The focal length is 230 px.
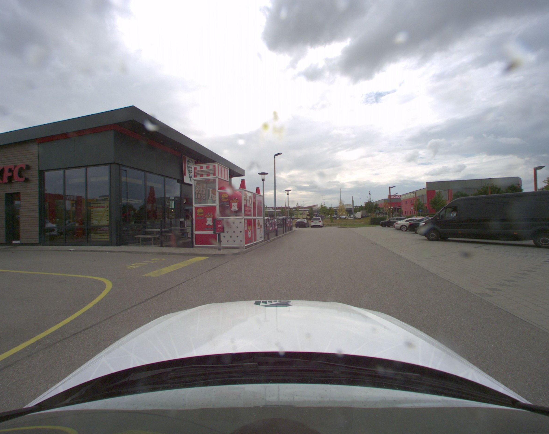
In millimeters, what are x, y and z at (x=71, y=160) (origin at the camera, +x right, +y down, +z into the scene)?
(-10676, -2943, 11564)

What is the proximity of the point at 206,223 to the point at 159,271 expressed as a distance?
12.9ft

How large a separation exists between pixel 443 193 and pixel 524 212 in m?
78.8

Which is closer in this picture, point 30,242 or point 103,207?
point 30,242

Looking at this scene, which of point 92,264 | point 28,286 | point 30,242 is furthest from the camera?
point 30,242

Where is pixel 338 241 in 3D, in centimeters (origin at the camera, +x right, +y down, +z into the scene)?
(379, 145, 1366)

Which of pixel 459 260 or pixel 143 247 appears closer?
pixel 459 260

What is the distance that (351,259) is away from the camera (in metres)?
7.98

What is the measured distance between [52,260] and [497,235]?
19.8 metres

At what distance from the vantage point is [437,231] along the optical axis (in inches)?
547

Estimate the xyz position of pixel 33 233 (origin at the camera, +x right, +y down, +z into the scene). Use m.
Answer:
(-13.28, 0.91, 12.10)

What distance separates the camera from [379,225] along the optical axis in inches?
1441

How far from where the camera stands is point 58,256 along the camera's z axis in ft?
28.9

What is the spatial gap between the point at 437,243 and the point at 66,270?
16.3m

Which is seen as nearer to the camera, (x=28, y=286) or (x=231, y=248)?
(x=28, y=286)

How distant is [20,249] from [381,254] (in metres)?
17.5

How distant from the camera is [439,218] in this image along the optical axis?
13.7 meters

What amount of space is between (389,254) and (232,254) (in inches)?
245

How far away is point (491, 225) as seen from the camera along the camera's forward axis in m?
11.9

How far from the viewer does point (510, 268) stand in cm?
653

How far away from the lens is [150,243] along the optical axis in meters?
12.3

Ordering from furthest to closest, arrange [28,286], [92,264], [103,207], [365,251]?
[103,207], [365,251], [92,264], [28,286]

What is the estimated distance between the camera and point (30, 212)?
1207 centimetres
